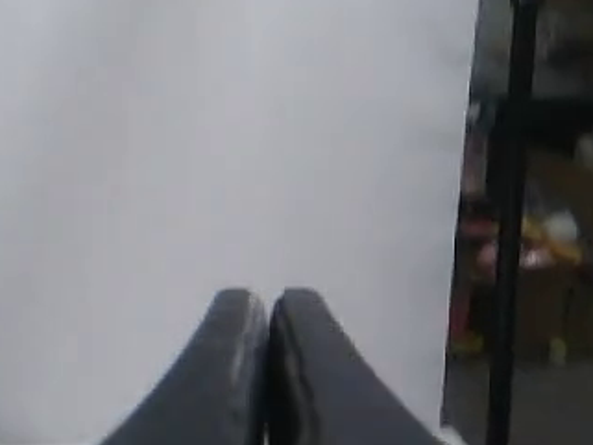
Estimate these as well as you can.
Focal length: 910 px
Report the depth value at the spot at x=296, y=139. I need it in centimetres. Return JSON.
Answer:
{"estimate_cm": 72.7}
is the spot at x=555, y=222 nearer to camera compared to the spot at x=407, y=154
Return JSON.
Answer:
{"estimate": false}
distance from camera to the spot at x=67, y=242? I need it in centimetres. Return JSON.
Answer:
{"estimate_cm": 71.9}
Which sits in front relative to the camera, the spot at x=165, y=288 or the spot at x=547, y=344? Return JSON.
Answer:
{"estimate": "spot at x=165, y=288"}
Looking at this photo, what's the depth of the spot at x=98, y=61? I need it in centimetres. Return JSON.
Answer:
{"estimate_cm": 69.2}
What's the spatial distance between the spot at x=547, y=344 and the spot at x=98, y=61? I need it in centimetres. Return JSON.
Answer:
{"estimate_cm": 303.2}
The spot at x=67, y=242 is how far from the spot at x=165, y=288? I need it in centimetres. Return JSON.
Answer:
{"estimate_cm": 8.6}
